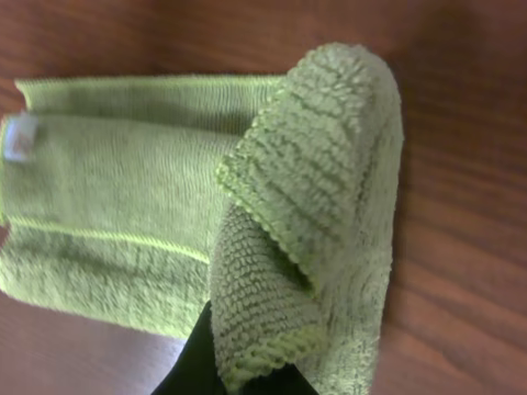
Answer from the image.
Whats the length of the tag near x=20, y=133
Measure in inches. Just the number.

1.1

